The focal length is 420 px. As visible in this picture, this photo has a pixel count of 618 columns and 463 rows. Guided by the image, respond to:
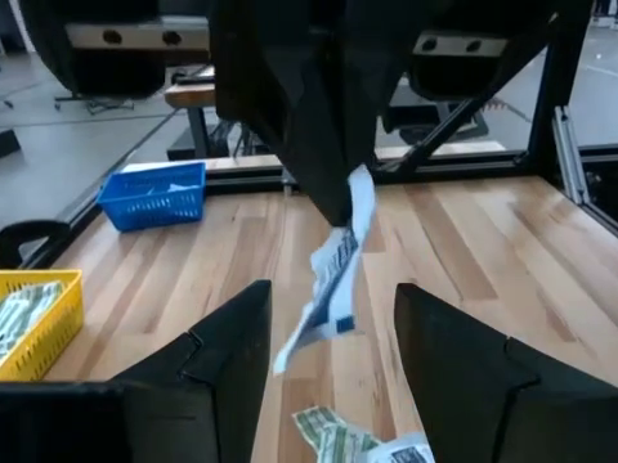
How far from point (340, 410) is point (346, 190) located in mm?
257

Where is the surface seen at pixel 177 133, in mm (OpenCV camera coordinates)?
(-1272, -948, 4004)

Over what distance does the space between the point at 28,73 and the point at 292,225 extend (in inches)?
263.88

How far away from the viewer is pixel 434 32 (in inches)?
6.78

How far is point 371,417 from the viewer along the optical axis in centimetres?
32.3

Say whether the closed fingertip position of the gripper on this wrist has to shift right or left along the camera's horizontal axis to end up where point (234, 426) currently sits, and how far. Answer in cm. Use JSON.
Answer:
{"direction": "left", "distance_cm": 2.0}

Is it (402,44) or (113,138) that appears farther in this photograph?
(113,138)

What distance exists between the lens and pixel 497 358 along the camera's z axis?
67 millimetres

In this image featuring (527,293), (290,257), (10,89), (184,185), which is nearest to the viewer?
(527,293)

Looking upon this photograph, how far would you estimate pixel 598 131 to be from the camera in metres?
2.90

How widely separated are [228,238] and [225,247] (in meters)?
0.02

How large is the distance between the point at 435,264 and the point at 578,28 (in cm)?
41.3

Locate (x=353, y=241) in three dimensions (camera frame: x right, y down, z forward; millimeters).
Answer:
(12, 3, 118)

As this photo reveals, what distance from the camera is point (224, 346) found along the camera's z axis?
69mm

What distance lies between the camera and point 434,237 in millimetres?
552

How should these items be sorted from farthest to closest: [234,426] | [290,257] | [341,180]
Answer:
[290,257] → [341,180] → [234,426]

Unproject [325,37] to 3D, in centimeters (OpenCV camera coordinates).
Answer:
(0.6, -6.7, 14.4)

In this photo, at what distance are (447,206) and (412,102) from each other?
1.71 metres

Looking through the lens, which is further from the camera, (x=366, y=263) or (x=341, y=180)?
(x=366, y=263)

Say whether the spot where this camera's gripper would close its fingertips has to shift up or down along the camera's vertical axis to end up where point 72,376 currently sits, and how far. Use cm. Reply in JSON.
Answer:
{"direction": "down", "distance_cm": 11.4}

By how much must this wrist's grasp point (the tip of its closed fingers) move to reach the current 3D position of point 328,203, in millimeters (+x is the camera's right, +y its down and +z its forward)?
(-2, -29, 19)

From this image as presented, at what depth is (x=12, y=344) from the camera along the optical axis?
36.5 cm

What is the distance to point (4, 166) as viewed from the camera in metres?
3.67

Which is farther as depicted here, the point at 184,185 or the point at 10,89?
the point at 10,89

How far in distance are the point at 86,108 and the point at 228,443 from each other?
5777mm

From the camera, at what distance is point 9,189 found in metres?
3.18

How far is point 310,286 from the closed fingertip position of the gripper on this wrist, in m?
0.37
